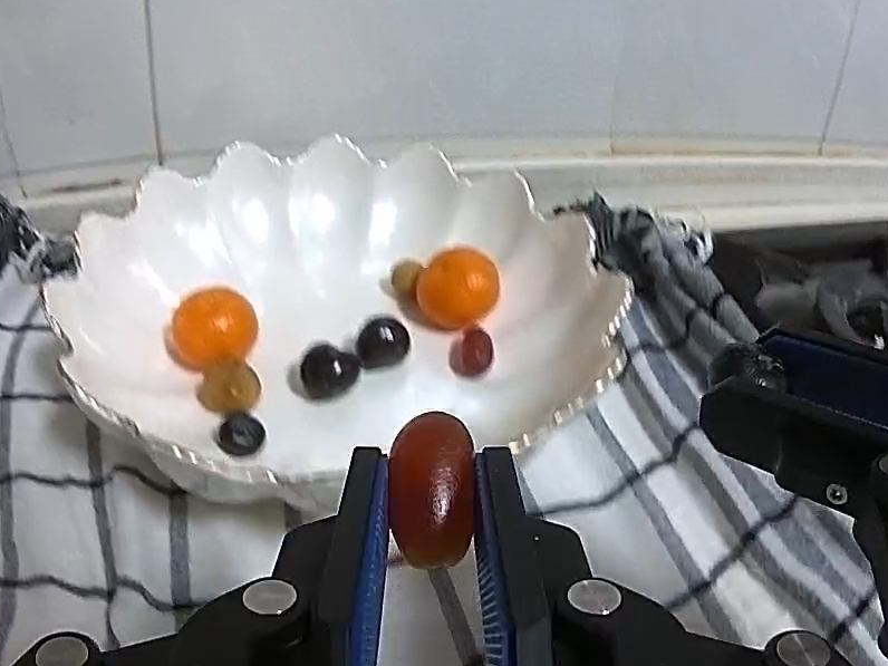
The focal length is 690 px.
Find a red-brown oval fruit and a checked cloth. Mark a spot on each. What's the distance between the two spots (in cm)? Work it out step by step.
Red-brown oval fruit: at (433, 491), depth ~ 11.4 cm
Checked cloth: at (15, 592), depth ~ 22.8 cm
Offset across the image ~ 19.6 cm
Depth offset = 22.8 - 11.4 = 11.4 cm
Total distance = sqrt(offset across the image**2 + depth offset**2) = sqrt(19.6**2 + 11.4**2) = 22.7 cm
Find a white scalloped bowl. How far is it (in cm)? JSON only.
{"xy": [171, 247], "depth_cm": 37.7}
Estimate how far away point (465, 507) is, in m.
0.115
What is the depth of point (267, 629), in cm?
7.3
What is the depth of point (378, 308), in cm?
40.2
